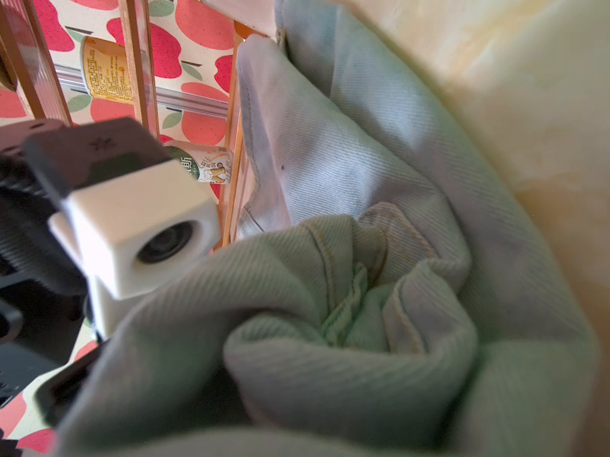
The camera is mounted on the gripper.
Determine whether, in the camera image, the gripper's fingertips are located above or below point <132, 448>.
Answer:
Above.
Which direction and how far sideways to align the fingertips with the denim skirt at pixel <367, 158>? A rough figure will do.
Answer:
0.01 m right.
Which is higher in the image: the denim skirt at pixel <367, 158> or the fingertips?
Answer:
The denim skirt at pixel <367, 158>.
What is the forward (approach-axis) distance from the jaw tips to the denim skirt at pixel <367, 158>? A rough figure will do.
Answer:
0.03 m.
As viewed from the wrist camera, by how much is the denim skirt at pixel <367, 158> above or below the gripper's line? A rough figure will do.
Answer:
0.07 m up.
